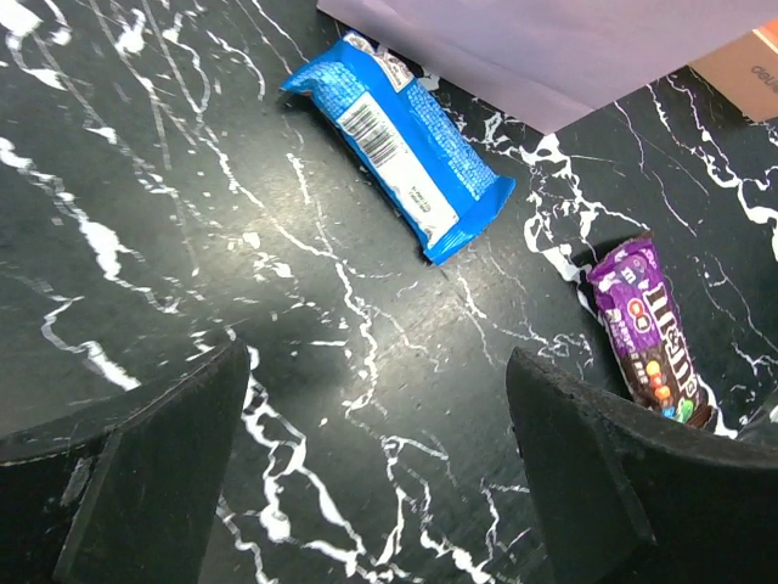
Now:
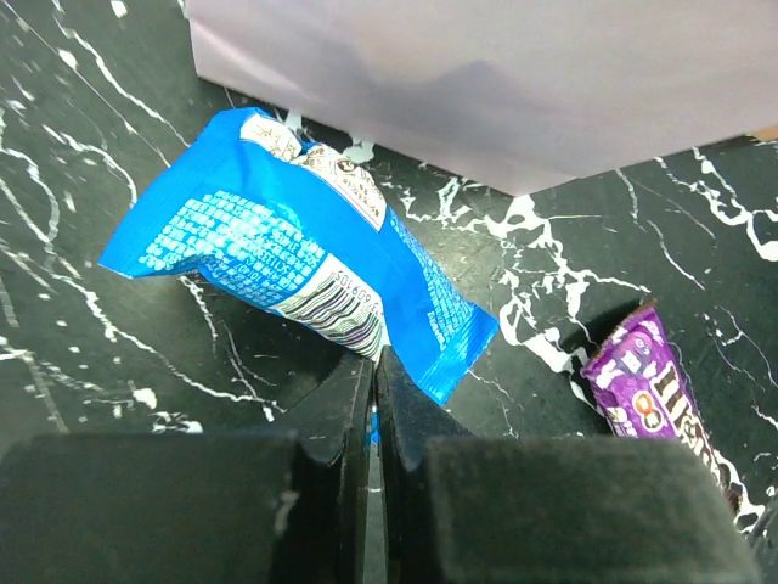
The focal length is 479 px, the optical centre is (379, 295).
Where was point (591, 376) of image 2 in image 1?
[594, 281]
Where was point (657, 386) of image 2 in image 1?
[648, 297]
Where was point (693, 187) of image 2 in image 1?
[693, 151]
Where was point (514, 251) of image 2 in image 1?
[540, 177]
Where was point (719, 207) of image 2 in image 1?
[713, 170]
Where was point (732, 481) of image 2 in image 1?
[709, 403]
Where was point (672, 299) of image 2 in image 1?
[668, 240]
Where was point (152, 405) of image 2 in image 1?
[255, 246]
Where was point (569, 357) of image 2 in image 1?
[578, 270]
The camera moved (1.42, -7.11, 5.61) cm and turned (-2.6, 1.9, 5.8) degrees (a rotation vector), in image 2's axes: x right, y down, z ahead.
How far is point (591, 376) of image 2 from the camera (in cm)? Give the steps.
In image 1: (594, 281)
Lens distortion: small
Without the rotation = (594, 281) rotated by (2.6, -1.9, -5.8) degrees = (572, 239)
Parallax in y = 239 - 376 = -137 px
Pixels from centre = 239 - 295 = -56 px
Depth = (focal length * move down - pixels from centre * move ahead) / parallax = (479 * (-7.11) - (-56) * 5.61) / (-137) = (-3405.69 - (-314.16)) / (-137) = -3091.53 / (-137) = 22.6 cm
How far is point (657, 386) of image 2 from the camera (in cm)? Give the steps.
In image 1: (648, 297)
Lens distortion: small
Without the rotation = (648, 297) rotated by (2.6, -1.9, -5.8) degrees = (626, 249)
Parallax in y = 249 - 386 = -137 px
Pixels from centre = 249 - 295 = -46 px
Depth = (focal length * move down - pixels from centre * move ahead) / parallax = (479 * (-7.11) - (-46) * 5.61) / (-137) = (-3405.69 - (-258.06)) / (-137) = -3147.63 / (-137) = 23.0 cm
